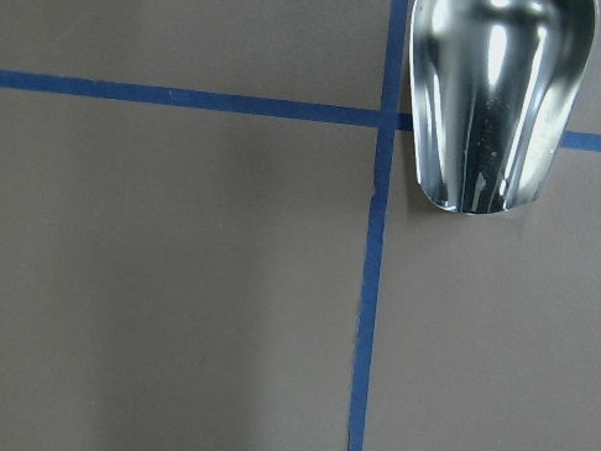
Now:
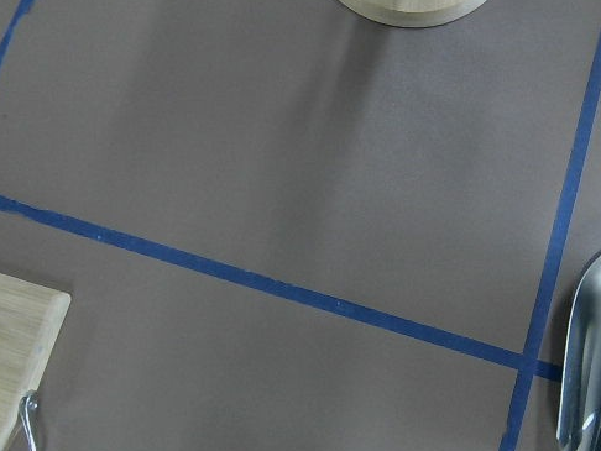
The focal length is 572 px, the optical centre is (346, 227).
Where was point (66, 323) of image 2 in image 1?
out of view
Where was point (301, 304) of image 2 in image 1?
[129, 102]
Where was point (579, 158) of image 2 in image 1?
out of view
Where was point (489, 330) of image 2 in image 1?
[341, 92]
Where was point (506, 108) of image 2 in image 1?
out of view
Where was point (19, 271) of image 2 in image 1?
out of view
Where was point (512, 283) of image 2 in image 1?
[359, 36]
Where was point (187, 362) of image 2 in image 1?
[18, 187]
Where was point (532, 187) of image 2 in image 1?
out of view
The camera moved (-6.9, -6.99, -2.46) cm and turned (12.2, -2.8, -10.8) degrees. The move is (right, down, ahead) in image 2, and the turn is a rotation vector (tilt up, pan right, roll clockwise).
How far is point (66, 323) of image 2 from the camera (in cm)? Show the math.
Match in image 1: out of view, so can't triangulate
Depth by eye: about 35.9 cm
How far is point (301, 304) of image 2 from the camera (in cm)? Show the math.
Match in image 1: (129, 102)
Lens distortion: small
Corrected for the turn = (129, 102) rotated by (-12.2, 2.8, 10.8) degrees = (181, 192)
Parallax in x = 181 - 301 = -120 px
Pixels from centre = 181 - 346 = -165 px
Depth = (focal length * move right - pixels from centre * move ahead) / parallax = (572 * (-6.9) - (-165) * (-2.46)) / (-120) = (-3946.8 - 405.9) / (-120) = -4352.7 / (-120) = 36.3 cm
